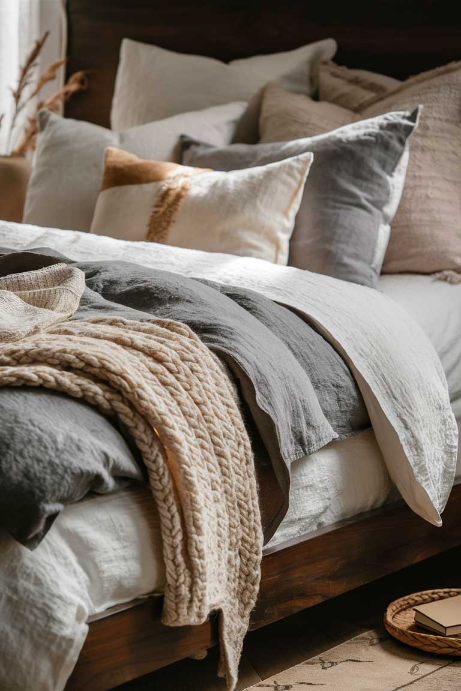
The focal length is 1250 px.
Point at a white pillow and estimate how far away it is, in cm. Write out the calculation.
Location: (201, 80)
Endpoints: (114, 90), (334, 51)
Size in the image = √((334 − 114)² + (90 − 51)²) = 223 px
Real size ≈ 63.4 cm
Depth = focal length × real size ÷ size in the image = 1250 × 63.4 ÷ 223 = 355.4 cm
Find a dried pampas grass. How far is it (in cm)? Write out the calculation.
Location: (50, 105)
Endpoints: (12, 154), (82, 71)
Size in the image = √((82 − 12)² + (154 − 71)²) = 109 px
Real size ≈ 35.2 cm
Depth = focal length × real size ÷ size in the image = 1250 × 35.2 ÷ 109 = 403.7 cm
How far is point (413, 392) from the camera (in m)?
2.279
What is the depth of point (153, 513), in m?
1.867
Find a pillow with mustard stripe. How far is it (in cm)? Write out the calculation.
Location: (202, 204)
Endpoints: (99, 198), (298, 209)
Size in the image = √((298 − 99)² + (209 − 198)²) = 199 px
Real size ≈ 44.2 cm
Depth = focal length × real size ÷ size in the image = 1250 × 44.2 ÷ 199 = 277.6 cm
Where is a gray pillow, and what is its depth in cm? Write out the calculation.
Location: (334, 190)
Endpoints: (181, 138), (395, 210)
Size in the image = √((395 − 181)² + (210 − 138)²) = 226 px
Real size ≈ 49.3 cm
Depth = focal length × real size ÷ size in the image = 1250 × 49.3 ÷ 226 = 272.7 cm
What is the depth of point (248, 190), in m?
2.738
